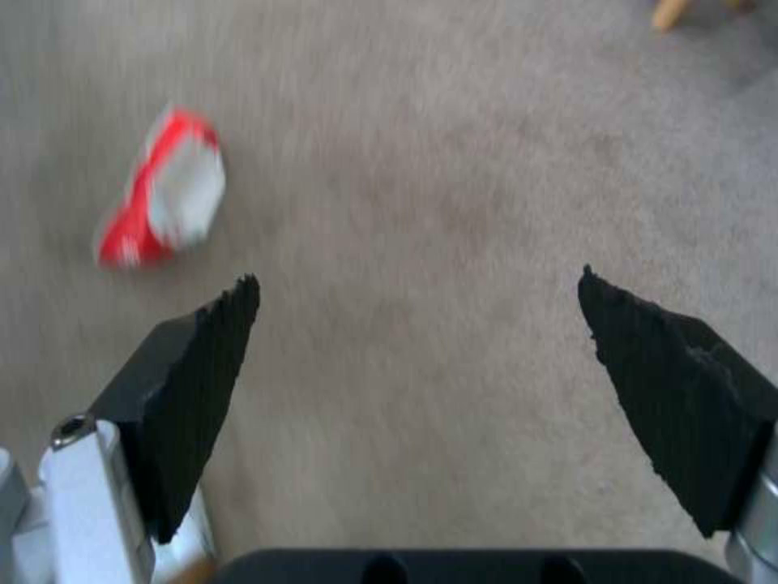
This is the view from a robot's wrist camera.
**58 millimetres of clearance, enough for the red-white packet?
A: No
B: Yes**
A

